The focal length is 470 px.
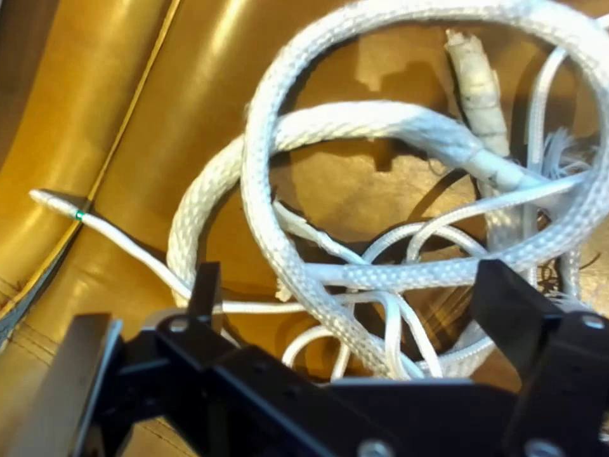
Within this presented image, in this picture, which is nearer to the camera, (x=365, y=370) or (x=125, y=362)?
(x=125, y=362)

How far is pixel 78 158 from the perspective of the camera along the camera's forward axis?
0.27m

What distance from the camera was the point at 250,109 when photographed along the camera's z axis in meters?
0.23

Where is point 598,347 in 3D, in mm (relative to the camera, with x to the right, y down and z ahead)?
(63, 25, 105)

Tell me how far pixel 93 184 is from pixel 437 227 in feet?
0.65

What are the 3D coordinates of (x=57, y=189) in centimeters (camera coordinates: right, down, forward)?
(-14.7, -2.3, 26.7)

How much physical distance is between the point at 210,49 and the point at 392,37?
0.307 ft

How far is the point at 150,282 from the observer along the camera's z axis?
0.28 metres

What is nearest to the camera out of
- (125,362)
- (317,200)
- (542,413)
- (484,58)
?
(542,413)

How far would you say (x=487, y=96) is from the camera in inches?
9.01

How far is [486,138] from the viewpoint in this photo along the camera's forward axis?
0.768 ft

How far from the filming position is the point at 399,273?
240mm

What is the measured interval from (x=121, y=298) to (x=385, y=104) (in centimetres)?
19.1

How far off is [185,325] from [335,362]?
0.18m

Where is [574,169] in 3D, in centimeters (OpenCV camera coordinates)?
(13.1, -2.9, 23.8)

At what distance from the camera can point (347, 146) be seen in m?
0.25

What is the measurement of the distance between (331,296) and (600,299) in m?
0.14

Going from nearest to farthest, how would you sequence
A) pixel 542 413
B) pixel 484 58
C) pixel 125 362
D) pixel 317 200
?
1. pixel 542 413
2. pixel 125 362
3. pixel 484 58
4. pixel 317 200

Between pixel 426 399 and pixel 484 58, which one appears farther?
pixel 484 58

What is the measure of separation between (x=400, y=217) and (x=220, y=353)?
17.4cm

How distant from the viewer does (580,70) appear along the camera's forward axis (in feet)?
0.76

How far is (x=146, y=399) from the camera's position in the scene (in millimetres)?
110
